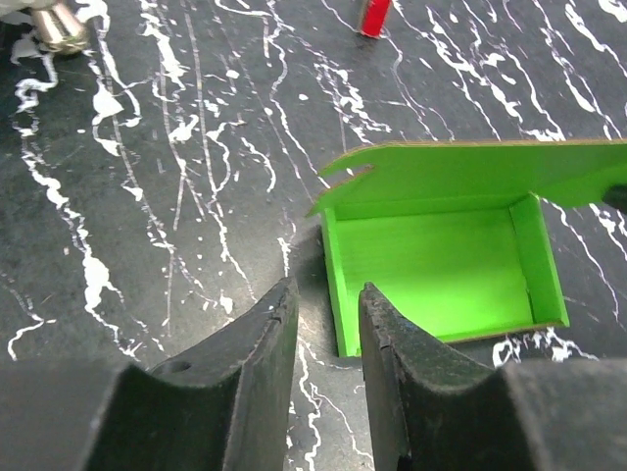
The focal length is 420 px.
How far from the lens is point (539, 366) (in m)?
0.033

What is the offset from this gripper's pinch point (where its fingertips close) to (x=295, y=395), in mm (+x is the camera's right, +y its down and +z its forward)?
(-14, 64, 69)

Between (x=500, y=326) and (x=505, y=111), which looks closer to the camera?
(x=500, y=326)

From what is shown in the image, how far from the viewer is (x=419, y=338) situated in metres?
0.091

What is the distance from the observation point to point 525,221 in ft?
0.841

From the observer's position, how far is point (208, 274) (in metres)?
0.234

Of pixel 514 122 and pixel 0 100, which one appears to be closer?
pixel 0 100

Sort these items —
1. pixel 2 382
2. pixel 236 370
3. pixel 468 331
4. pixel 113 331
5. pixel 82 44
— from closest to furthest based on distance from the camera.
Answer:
pixel 2 382
pixel 236 370
pixel 113 331
pixel 468 331
pixel 82 44

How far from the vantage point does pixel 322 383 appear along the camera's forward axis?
223 millimetres

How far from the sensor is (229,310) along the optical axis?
0.751ft

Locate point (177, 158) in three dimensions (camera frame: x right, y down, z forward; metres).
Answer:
(-0.080, -0.046, 0.256)

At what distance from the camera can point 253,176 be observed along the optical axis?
260 mm

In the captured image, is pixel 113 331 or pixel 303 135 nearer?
pixel 113 331

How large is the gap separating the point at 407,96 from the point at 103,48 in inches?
8.02

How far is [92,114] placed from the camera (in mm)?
258

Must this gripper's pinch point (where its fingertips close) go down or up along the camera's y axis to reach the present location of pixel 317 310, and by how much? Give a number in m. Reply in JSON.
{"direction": "down", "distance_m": 0.023}

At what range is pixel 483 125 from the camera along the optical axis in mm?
303

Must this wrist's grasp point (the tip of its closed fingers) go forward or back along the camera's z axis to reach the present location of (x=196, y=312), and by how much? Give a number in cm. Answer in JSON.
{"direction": "forward", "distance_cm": 7.7}

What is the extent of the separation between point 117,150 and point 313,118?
0.121m

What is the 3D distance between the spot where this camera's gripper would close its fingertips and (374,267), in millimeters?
101

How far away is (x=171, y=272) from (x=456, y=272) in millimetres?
164

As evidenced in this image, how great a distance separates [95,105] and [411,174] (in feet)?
0.652

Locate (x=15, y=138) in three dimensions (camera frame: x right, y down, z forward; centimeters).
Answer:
(-16.8, -5.4, 24.5)

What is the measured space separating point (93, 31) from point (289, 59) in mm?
127

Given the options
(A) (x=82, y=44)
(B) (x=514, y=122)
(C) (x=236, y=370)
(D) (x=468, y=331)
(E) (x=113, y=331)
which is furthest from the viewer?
(B) (x=514, y=122)

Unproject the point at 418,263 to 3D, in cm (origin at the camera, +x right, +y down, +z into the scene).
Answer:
(6.3, 1.7, 25.1)

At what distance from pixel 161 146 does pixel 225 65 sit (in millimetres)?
74
